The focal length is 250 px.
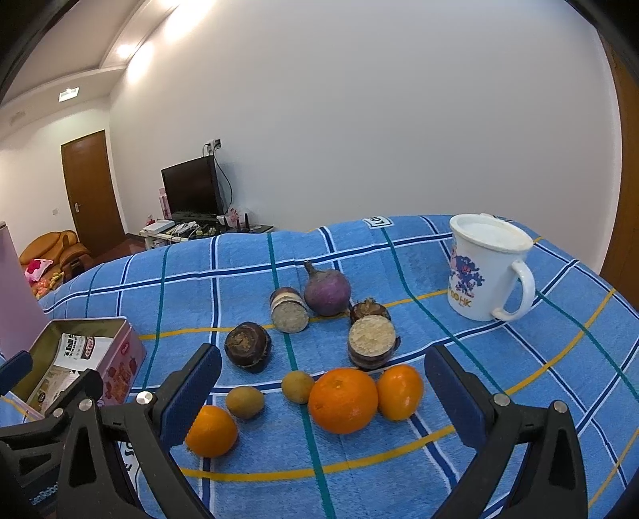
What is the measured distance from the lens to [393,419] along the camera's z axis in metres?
0.144

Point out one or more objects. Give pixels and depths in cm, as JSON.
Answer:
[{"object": "smaller orange", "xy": [400, 391], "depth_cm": 14.6}, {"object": "white printed mug", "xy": [483, 266], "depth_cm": 20.1}]

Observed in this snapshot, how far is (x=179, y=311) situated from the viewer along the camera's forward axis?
265 mm

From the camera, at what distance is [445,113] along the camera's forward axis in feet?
2.706

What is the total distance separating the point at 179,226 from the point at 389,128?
1.686 m

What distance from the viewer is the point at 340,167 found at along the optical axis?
1.206 m

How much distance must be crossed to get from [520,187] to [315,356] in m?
1.191

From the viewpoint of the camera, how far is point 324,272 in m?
0.255

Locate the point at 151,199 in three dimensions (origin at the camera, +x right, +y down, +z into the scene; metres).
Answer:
(-2.047, -0.910, 2.302)

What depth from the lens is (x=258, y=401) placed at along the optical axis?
0.161 meters

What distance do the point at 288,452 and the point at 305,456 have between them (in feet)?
0.040

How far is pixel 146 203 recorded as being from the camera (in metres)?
2.401

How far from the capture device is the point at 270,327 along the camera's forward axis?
256mm

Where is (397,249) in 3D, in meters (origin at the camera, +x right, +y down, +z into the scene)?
(0.099, -0.034, 0.311)

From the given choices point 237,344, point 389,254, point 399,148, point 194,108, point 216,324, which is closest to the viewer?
point 237,344

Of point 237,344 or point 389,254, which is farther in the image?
point 389,254

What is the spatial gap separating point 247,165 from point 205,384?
1.643 m

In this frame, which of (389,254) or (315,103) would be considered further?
(315,103)
